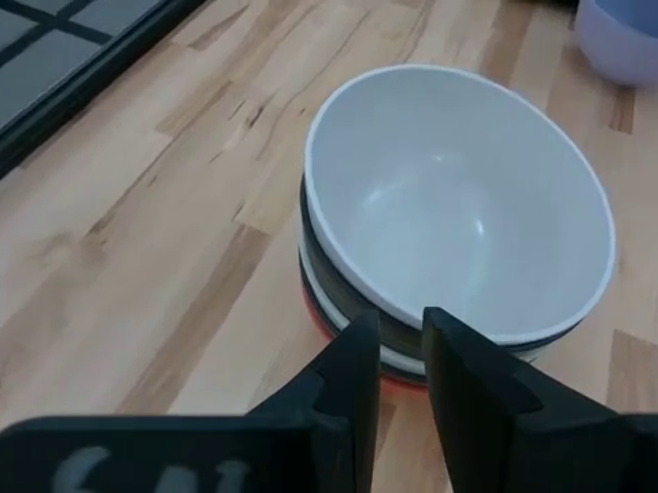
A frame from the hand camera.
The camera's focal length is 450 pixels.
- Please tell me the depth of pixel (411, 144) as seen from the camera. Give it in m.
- 0.240 metres from the camera.
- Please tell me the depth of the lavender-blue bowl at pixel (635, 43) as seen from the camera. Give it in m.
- 0.410 metres from the camera.
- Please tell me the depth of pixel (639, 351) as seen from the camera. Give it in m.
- 0.305 metres from the camera.
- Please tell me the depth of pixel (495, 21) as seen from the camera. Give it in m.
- 0.526 metres from the camera.
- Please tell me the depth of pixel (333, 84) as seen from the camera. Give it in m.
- 0.454 metres from the camera.
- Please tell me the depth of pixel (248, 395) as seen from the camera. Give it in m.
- 0.287 metres from the camera.
